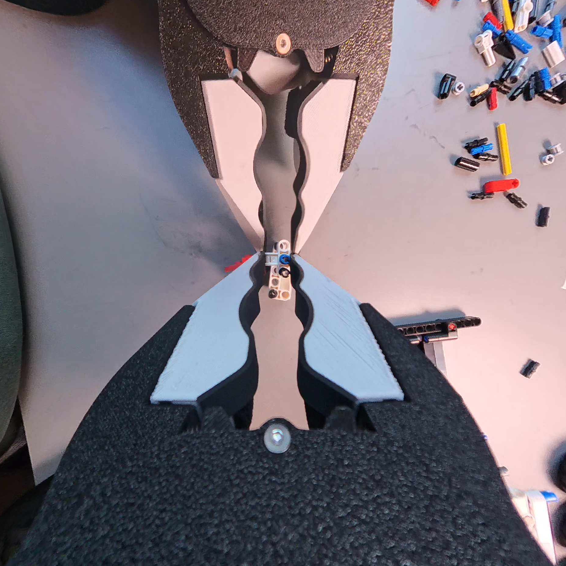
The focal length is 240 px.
The spot at pixel (435, 64) nearer to the lens than the spot at pixel (396, 408)? (yes/no)

no

From where the camera sits, does the spot at pixel (166, 366) lie nearer than the spot at pixel (518, 7)? (yes/no)

yes

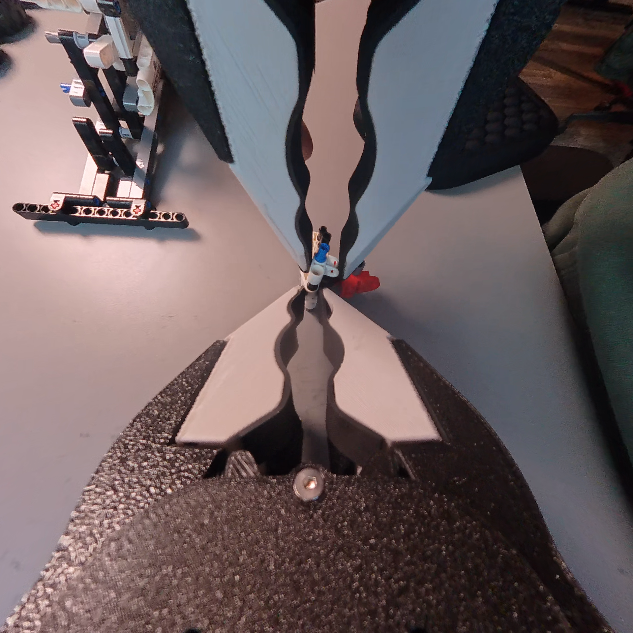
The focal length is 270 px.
The spot at pixel (620, 124) nearer to the lens than the spot at pixel (314, 319)? (yes/no)

no

From where the camera sits, does the spot at pixel (45, 12) lie nearer than the spot at pixel (344, 202)? (yes/no)

no

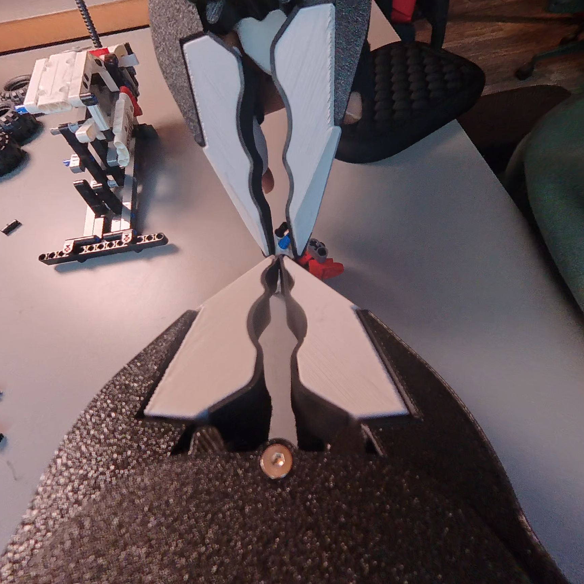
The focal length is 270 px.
The spot at pixel (30, 212) nearer to the lens than the spot at pixel (234, 153)? (yes/no)

no

From where the camera sits, does the spot at pixel (143, 400) lie nearer than the spot at pixel (455, 88)? (yes/no)

yes

